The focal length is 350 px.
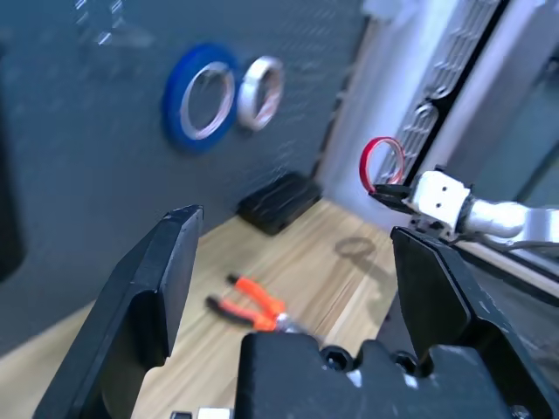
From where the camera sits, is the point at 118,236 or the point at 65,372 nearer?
the point at 65,372

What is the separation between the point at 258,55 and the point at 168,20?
0.15 metres

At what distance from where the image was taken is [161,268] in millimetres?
87

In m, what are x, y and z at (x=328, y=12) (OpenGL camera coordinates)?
(0.082, 0.319, -0.550)

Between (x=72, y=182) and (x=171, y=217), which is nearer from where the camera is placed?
(x=171, y=217)

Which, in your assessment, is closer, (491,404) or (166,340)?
(491,404)

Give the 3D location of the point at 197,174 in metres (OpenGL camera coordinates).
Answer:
(-0.097, 0.045, -0.421)

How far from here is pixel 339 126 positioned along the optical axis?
77.7 cm

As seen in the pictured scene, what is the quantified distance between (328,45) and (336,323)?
45.5cm

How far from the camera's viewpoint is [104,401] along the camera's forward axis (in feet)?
0.21

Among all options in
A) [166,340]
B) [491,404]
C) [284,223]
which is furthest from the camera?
[284,223]

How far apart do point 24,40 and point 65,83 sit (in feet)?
0.11

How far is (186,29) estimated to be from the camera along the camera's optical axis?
0.32 metres

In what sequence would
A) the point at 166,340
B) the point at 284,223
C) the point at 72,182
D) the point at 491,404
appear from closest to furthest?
the point at 491,404 < the point at 166,340 < the point at 72,182 < the point at 284,223

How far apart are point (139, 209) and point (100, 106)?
0.12 meters

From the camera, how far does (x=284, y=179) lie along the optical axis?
641mm

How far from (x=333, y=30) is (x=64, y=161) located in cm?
49.2

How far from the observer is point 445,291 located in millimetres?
90

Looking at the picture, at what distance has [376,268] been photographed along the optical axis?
53.2 cm

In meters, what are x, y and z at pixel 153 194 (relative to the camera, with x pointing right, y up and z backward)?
(-0.133, 0.018, -0.370)

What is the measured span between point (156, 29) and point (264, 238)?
0.33m

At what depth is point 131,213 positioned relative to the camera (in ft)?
1.16

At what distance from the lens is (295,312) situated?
0.43m
